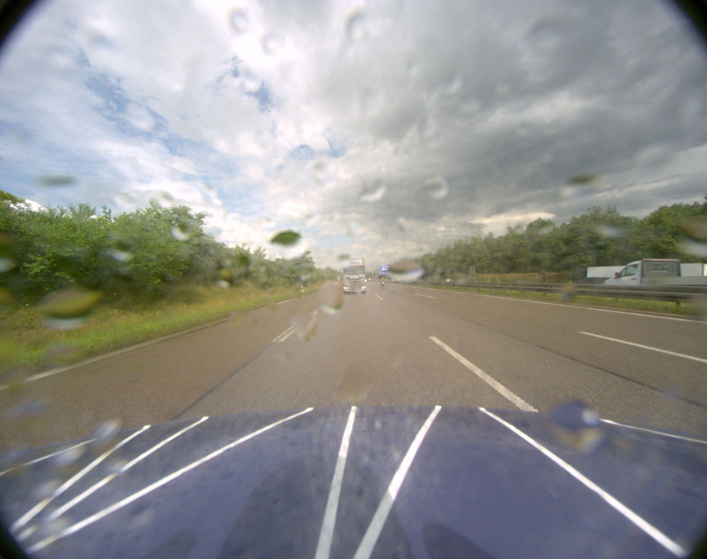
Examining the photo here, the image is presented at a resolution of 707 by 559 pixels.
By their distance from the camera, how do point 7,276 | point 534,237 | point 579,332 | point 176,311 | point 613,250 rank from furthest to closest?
point 534,237, point 613,250, point 176,311, point 7,276, point 579,332

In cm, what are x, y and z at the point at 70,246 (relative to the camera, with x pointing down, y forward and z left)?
(-144, 1013, 1161)

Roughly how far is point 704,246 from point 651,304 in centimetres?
5653

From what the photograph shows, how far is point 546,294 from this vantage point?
1426cm

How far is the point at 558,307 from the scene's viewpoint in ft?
38.8

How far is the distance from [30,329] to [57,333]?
2.64 ft

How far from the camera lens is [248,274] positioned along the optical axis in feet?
111

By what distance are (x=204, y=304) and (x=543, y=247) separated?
7183cm

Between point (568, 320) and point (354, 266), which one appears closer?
point (568, 320)

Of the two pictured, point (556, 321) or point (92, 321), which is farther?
point (92, 321)

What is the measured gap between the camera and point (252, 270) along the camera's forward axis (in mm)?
32795

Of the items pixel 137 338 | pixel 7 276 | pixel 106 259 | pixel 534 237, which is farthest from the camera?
pixel 534 237

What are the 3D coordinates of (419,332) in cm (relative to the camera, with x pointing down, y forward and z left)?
(151, 754, -195)

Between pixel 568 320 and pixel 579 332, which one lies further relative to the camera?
pixel 568 320

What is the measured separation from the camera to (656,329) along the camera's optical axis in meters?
6.89

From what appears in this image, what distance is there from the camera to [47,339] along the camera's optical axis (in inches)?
341

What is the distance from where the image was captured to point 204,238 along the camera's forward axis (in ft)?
74.8

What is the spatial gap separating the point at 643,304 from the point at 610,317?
4729 mm

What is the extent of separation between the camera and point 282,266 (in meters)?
49.4

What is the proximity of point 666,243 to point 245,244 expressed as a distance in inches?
2727

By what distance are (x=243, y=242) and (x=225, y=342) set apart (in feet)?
105

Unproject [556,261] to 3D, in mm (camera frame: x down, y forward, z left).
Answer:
(-4866, 57386, -46574)

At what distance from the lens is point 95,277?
1173cm
